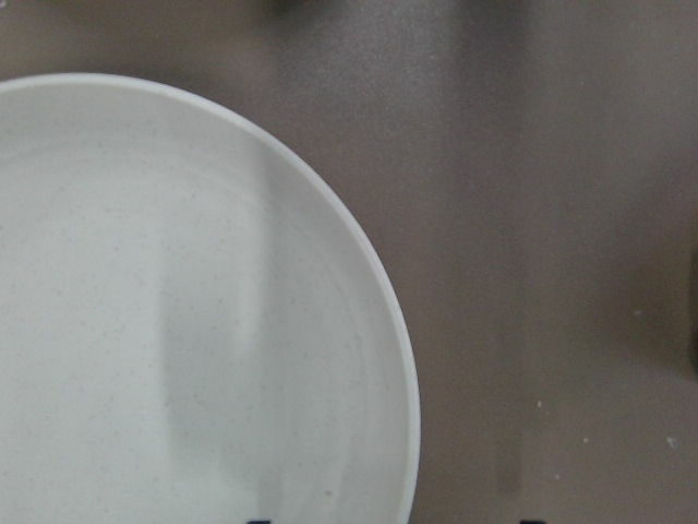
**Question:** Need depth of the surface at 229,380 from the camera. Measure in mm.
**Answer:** 167 mm, roughly.

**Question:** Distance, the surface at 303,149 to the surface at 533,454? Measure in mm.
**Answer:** The distance is about 126 mm.

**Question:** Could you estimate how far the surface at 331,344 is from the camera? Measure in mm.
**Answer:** I'd estimate 166 mm.

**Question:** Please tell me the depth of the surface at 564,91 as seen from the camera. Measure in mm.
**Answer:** Maybe 167 mm.

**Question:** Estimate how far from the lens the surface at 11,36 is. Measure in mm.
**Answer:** 174 mm, roughly.

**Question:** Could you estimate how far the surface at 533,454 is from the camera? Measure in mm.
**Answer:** The depth is 165 mm.

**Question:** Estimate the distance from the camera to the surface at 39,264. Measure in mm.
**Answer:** The surface at 39,264 sits about 170 mm away.

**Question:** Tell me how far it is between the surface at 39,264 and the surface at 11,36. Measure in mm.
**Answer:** They're about 80 mm apart.

